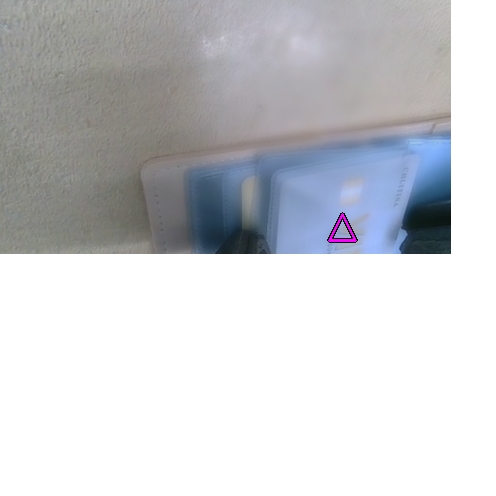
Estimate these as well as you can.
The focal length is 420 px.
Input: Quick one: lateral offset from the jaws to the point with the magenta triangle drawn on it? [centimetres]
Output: right: 3.6
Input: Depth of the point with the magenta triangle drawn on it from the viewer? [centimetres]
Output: 15.9
